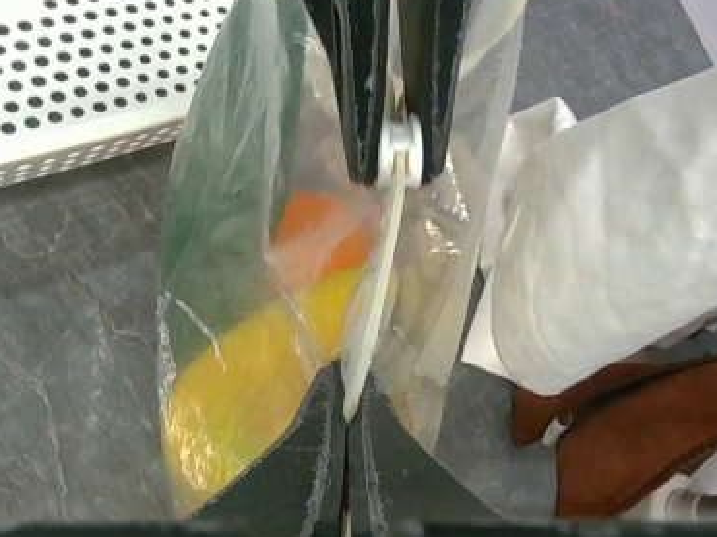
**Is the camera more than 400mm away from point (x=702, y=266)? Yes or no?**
No

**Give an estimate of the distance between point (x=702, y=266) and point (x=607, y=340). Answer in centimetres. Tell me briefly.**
distance from point (x=702, y=266) to point (x=607, y=340) is roughly 4cm

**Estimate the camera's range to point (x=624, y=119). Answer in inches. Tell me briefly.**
Point (x=624, y=119) is at a depth of 9in.

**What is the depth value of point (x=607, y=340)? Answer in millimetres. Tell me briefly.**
Measured from the camera, point (x=607, y=340) is 237mm away.

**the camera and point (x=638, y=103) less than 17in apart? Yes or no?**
Yes

